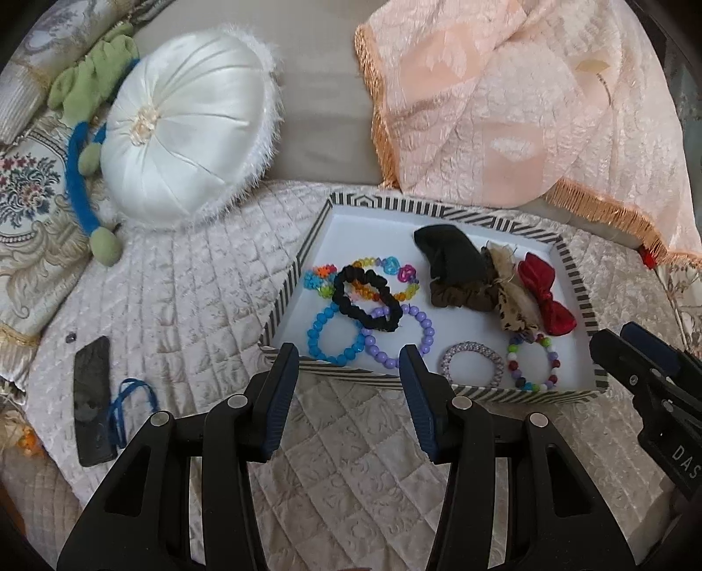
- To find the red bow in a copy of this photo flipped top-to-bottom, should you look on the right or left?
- right
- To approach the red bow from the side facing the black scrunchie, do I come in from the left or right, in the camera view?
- left
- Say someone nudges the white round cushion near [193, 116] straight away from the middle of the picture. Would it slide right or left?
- left
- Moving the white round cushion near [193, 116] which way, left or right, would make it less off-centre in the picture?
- right
